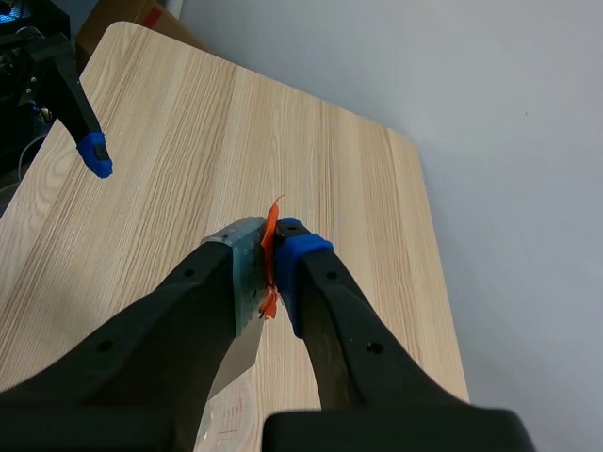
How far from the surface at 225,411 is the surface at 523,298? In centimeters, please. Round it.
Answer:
75 centimeters
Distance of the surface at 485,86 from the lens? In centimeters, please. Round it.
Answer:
65 centimeters
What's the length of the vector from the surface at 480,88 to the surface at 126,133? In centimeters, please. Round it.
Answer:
59 centimeters
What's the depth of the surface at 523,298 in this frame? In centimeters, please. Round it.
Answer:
84 centimeters
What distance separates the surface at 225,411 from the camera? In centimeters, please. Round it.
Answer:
35 centimeters
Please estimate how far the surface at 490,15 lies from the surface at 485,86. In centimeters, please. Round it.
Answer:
11 centimeters
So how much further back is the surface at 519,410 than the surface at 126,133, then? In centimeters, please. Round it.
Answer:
55 centimeters
